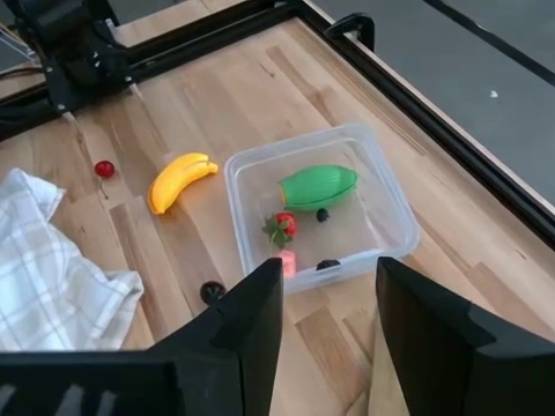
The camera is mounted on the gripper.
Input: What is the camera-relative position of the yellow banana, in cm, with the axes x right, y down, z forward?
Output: (-13.4, -5.2, 47.3)
